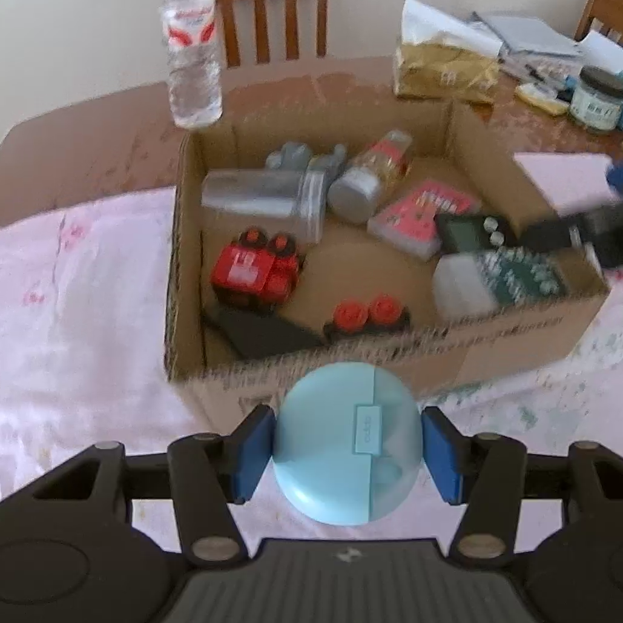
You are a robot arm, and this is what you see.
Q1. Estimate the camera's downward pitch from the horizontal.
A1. Approx. 52°.

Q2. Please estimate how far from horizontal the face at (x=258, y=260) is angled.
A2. Approx. 8°.

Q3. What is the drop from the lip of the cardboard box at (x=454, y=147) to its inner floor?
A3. Approx. 61 millimetres.

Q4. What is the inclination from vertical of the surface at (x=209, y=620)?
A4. Approx. 47°.

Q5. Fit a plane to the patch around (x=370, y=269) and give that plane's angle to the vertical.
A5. Approx. 87°.

